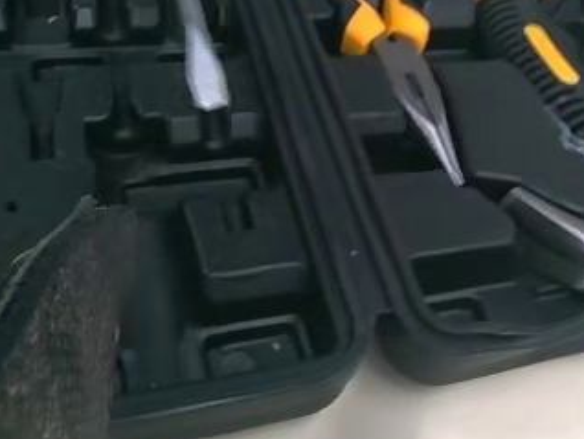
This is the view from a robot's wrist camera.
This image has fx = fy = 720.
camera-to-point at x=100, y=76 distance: 9.3 inches
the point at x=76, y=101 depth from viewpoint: 9.0 inches
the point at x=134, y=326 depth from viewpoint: 7.7 inches
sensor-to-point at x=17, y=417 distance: 2.6 inches
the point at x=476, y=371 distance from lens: 7.8 inches
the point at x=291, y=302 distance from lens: 8.1 inches
